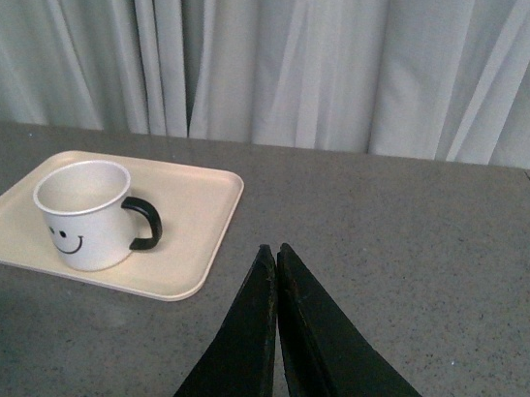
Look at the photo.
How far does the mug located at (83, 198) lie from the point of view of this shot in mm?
430
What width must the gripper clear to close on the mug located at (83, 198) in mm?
85
